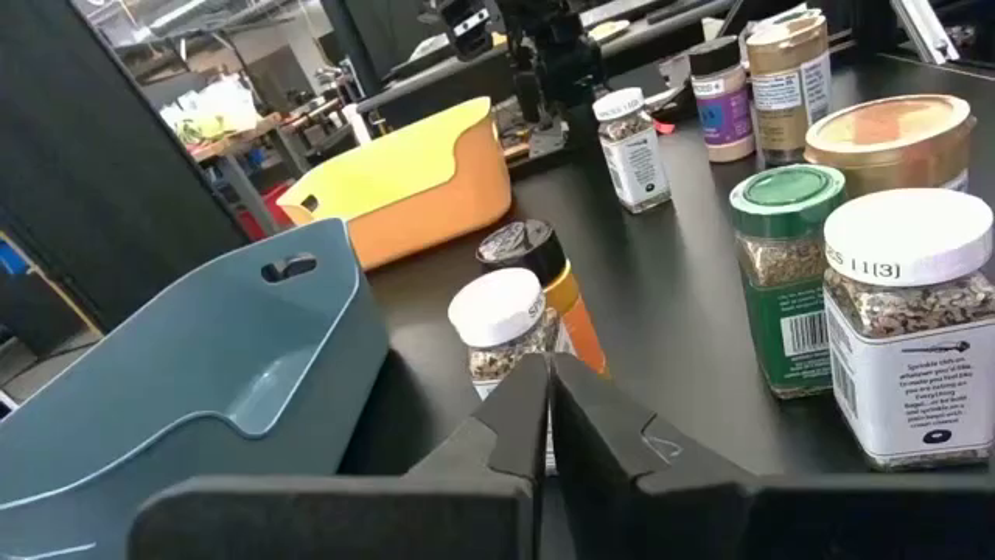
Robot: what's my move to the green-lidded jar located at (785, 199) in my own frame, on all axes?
0.11 metres right, 0.02 metres up and 0.11 metres forward to get there.

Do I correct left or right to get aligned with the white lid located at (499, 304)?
Left for the white lid located at (499, 304).

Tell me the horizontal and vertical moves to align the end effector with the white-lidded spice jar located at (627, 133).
I'd say 0.10 metres right and 0.03 metres up.

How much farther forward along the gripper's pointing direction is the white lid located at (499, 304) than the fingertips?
0.11 metres.

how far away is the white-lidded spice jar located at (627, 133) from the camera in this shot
0.45 metres from the camera.

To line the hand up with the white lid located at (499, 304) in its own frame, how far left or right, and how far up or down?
Aligning the claw with the white lid located at (499, 304) in the end effector's frame takes 0.01 metres left and 0.03 metres down.

